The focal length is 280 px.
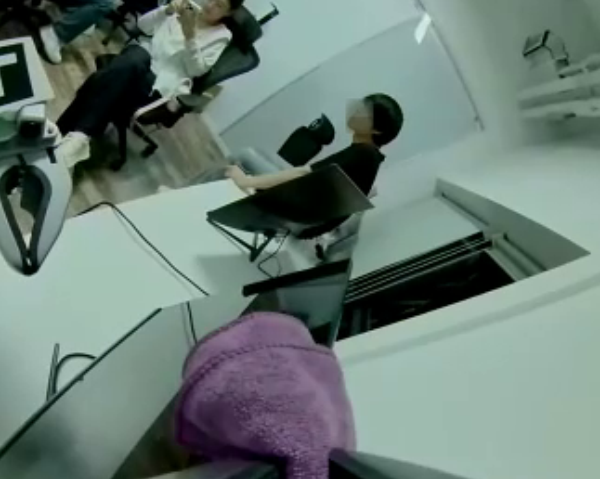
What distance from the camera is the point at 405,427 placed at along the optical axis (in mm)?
456

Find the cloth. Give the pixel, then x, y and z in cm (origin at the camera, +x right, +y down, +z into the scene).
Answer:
(264, 392), at (-1.4, 5.8, 9.7)

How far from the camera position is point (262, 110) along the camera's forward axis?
2.984 metres

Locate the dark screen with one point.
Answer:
(77, 424)

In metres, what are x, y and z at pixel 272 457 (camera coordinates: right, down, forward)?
(-0.010, 0.075, 0.079)

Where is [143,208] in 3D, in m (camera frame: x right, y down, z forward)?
(-0.414, -0.096, 0.719)

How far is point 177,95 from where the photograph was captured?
149.5 cm

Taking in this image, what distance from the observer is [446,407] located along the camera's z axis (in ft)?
1.492

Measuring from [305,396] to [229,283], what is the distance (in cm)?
83.3

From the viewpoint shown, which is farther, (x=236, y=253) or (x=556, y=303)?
(x=236, y=253)

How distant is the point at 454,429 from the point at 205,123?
3408 millimetres

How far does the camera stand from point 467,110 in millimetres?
2548

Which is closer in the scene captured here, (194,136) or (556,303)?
(556,303)

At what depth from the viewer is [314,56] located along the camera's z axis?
2712mm

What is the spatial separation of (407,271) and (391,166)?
1647mm

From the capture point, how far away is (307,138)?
6.967ft

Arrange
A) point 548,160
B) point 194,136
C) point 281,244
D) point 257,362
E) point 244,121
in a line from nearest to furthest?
point 257,362 → point 281,244 → point 548,160 → point 194,136 → point 244,121

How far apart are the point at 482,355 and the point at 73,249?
91.2 cm

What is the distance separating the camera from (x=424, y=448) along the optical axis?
0.394 meters
